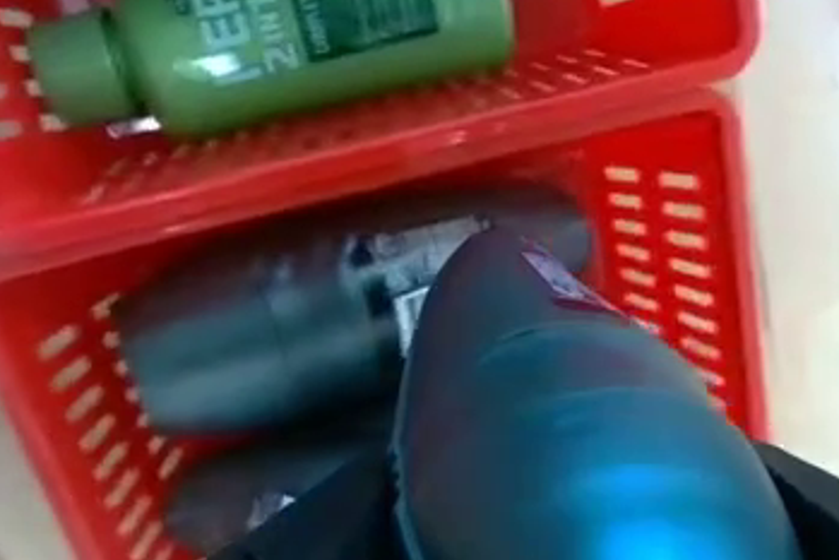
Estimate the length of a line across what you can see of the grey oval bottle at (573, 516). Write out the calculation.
Real span ≈ 3.9 cm
Endpoints: (399, 533), (780, 497)
Span in pixels = √((780 - 399)² + (533 - 497)²) = 383 px
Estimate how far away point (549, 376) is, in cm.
8.3
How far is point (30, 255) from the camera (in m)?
0.138
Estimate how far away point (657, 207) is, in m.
0.193
